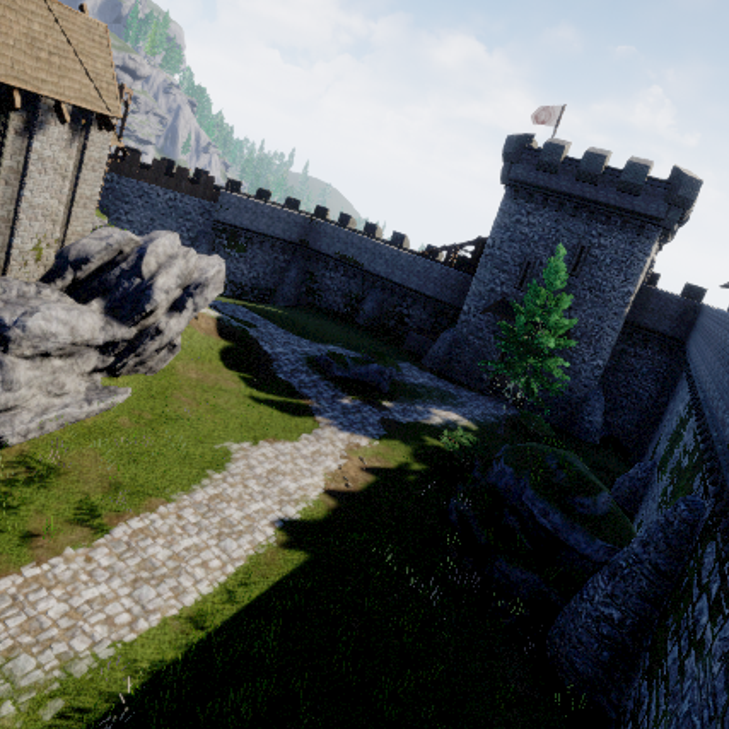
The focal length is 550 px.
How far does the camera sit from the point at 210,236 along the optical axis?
151 feet

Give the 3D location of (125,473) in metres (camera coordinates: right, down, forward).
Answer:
(-7.11, 3.12, 16.76)

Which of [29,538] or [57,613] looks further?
[29,538]

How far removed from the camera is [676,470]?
803 inches

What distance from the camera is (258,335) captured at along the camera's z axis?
31.1 metres

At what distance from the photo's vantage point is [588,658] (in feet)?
49.3

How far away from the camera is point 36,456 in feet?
51.2

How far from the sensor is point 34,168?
51.8 ft

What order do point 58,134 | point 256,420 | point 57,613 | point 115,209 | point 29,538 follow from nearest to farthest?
point 57,613 → point 29,538 → point 58,134 → point 256,420 → point 115,209

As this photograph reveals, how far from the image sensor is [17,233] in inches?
641

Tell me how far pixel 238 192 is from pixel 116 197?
1041 centimetres

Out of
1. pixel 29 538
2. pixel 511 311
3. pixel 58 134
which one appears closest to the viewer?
pixel 29 538

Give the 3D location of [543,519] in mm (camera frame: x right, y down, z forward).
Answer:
(5833, 4902, 18555)

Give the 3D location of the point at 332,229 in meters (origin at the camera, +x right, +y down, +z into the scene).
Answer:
(-2.83, -11.95, 46.42)

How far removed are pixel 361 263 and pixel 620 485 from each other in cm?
2604

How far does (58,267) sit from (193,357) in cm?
823

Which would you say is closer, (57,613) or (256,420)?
(57,613)

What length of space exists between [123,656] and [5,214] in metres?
12.6

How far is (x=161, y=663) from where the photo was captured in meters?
12.0

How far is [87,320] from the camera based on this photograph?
17215 mm

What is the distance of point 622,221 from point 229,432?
2644cm

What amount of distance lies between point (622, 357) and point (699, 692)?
30.6m
